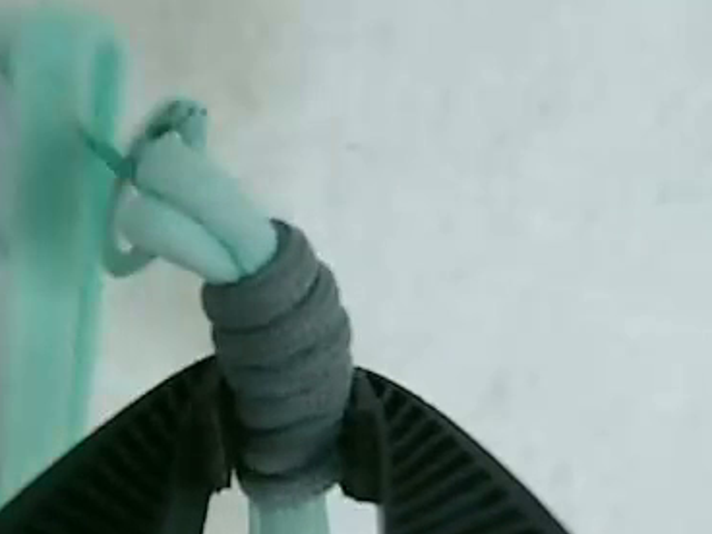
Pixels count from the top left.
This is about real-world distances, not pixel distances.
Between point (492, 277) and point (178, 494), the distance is 112 mm.
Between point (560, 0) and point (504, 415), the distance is 96 mm.
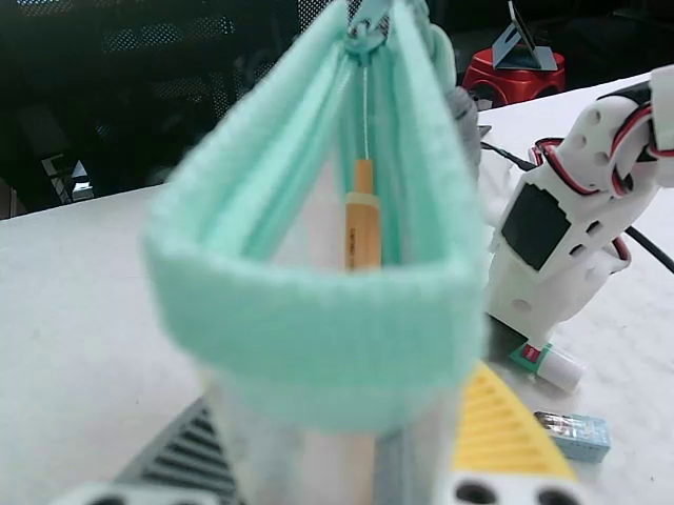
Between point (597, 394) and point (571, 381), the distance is 18 mm.
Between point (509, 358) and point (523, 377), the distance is 16 mm.
